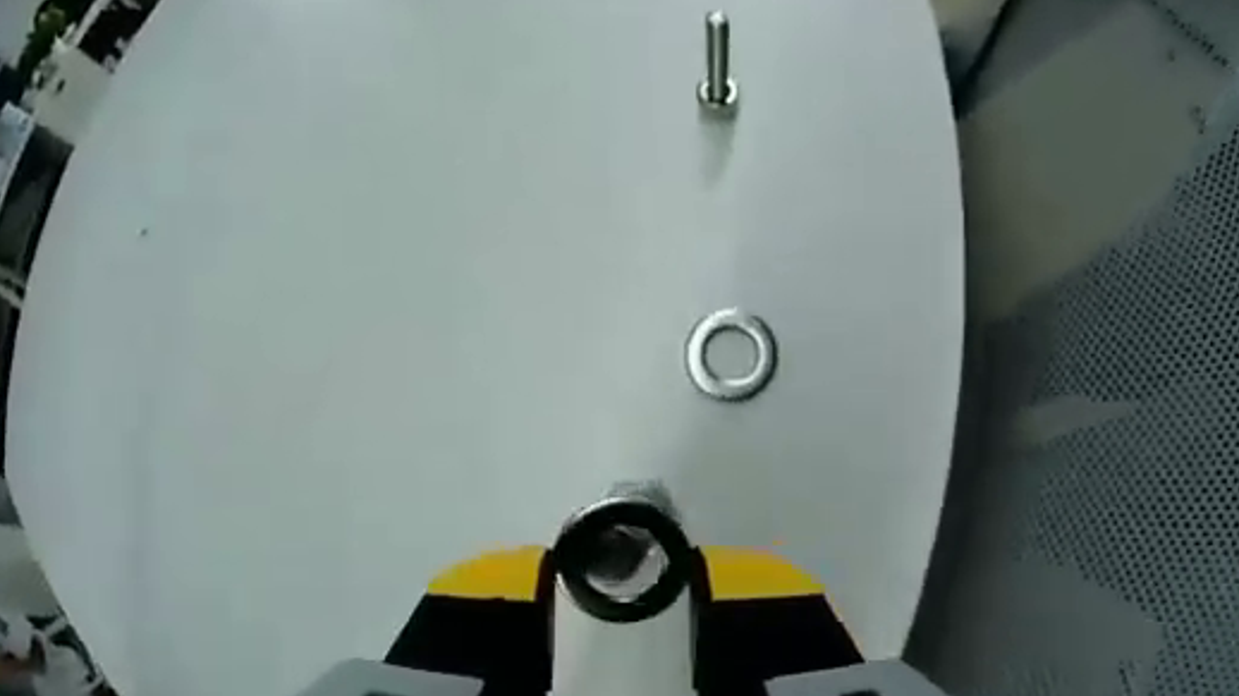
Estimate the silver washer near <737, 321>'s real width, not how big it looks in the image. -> About 38 mm
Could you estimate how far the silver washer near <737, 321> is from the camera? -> About 206 mm
